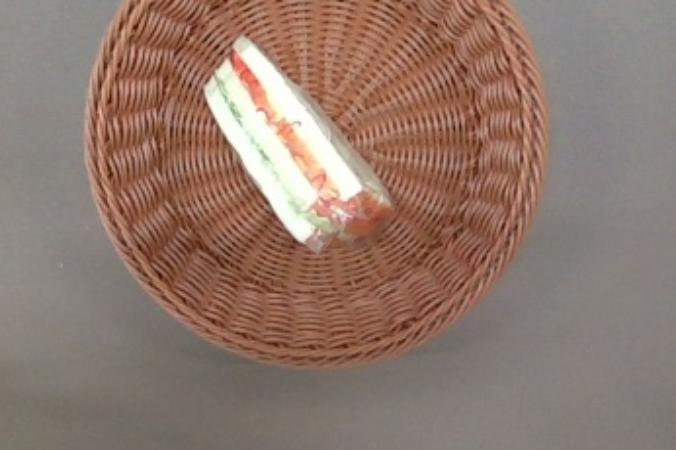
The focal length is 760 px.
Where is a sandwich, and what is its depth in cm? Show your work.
Pixel: (294, 143)
Opposite edges: (252, 179), (324, 117)
Size in the image = √((324 − 252)² + (179 − 117)²) = 95 px
Physical size ≈ 5.5 cm
Depth = focal length × physical size / size in the image = 760 × 5.5 / 95 = 44.0 cm
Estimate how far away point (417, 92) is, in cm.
50.4
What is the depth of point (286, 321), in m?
0.537
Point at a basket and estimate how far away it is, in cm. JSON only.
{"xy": [151, 251], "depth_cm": 51.2}
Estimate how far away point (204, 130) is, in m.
0.517
